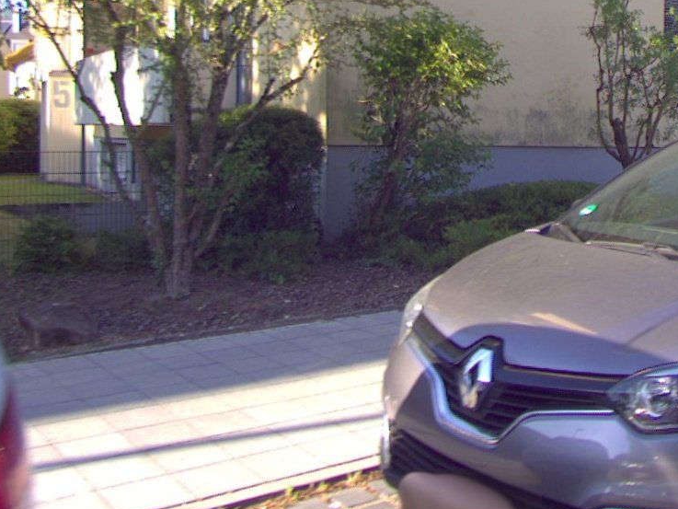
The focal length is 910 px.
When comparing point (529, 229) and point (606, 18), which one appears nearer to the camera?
point (529, 229)

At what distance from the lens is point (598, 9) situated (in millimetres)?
12155

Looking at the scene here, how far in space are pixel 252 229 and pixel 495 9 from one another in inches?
195

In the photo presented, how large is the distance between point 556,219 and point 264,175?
5.02 metres

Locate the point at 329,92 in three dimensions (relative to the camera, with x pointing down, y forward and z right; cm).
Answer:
(-179, 1055, -9)

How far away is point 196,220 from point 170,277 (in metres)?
0.49

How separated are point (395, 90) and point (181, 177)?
9.73 feet

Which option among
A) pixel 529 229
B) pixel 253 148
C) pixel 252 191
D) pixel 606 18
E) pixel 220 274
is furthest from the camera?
pixel 606 18

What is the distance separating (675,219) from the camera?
11.9ft

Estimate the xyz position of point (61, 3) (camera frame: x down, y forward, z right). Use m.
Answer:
(-1.80, 6.97, -2.04)

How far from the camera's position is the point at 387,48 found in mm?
9073

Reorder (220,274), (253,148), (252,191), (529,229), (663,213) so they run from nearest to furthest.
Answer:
(663,213) → (529,229) → (253,148) → (220,274) → (252,191)

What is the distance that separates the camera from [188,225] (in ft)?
28.6

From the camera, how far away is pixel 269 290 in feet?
25.0

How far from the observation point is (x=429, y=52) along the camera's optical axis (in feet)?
29.7

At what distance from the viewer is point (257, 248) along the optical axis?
331 inches

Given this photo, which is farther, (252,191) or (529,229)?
(252,191)

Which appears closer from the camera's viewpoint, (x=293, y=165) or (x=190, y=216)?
(x=190, y=216)

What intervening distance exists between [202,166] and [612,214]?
13.6ft

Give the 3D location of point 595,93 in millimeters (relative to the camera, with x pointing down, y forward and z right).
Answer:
(-2203, 12674, 3702)

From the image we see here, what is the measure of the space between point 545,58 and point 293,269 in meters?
5.72

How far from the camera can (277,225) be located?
9.03 meters

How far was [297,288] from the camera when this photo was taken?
7625mm
